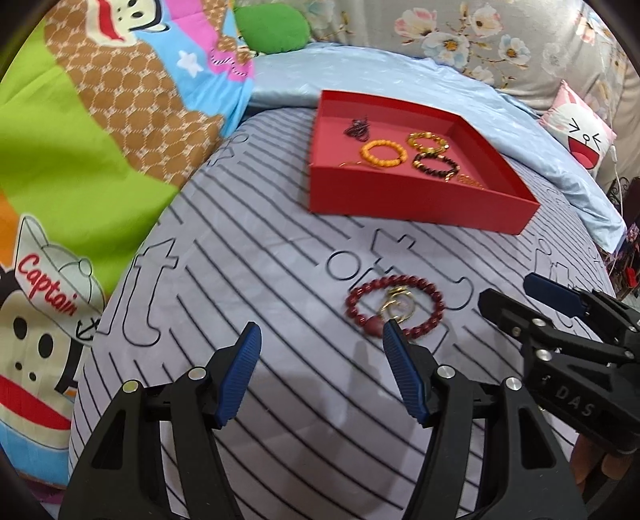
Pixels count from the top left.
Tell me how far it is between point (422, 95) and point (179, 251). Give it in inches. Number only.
20.8

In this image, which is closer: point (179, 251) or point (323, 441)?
point (323, 441)

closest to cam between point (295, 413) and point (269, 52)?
point (295, 413)

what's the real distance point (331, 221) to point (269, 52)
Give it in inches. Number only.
34.4

